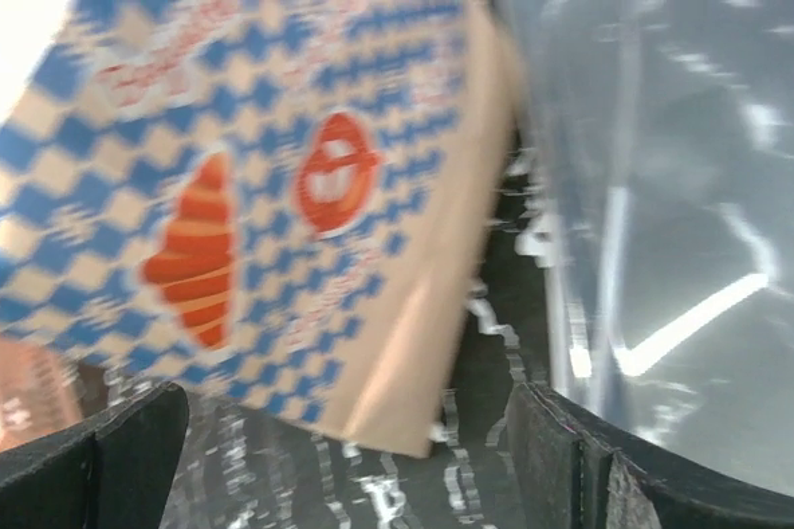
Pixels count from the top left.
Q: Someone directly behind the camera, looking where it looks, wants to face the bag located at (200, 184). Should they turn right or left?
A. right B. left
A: B.
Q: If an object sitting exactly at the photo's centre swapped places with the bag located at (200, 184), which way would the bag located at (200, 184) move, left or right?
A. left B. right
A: B.
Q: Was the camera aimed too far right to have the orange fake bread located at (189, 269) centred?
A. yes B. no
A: A.
